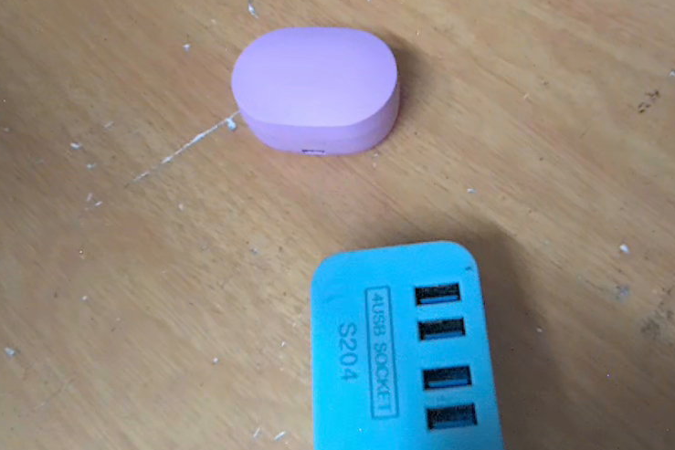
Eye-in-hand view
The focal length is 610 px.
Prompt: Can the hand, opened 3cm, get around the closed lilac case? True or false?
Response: false

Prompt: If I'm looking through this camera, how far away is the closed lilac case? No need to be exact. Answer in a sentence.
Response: It's about 22cm away.

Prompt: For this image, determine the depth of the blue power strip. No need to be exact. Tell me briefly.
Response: About 17cm.

